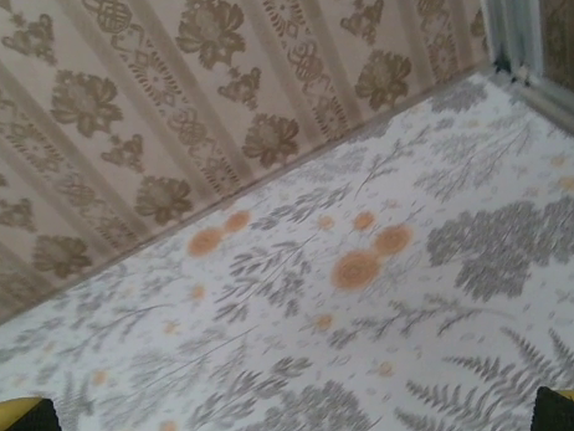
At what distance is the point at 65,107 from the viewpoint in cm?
47.3

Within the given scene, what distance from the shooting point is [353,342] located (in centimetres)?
35.7

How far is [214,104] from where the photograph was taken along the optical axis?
51.0 cm

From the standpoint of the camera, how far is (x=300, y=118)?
0.54 meters

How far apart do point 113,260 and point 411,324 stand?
379mm

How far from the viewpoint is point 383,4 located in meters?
0.49

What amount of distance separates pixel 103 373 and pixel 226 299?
132 millimetres

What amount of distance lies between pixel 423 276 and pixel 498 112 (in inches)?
7.76

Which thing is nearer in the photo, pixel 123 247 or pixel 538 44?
pixel 538 44

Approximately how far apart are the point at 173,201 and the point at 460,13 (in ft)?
1.24

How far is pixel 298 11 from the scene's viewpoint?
47.6 centimetres

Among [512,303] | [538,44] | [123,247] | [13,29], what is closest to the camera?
[512,303]

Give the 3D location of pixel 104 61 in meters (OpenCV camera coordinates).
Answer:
(-0.170, -0.144, 0.458)

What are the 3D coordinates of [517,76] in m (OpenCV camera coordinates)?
(0.244, -0.147, 0.514)

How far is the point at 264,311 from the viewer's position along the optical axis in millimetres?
414

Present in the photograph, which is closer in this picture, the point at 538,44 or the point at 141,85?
the point at 141,85

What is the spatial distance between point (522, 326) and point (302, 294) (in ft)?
0.56

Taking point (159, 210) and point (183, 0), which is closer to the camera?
point (183, 0)

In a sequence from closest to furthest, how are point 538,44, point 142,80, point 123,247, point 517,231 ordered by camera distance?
point 517,231 → point 142,80 → point 538,44 → point 123,247

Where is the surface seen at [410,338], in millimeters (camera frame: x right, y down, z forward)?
(88, 88, 341)

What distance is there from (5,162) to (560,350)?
512 millimetres

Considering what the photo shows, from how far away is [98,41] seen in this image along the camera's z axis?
44.7 centimetres

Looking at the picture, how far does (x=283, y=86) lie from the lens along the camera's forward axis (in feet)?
1.70
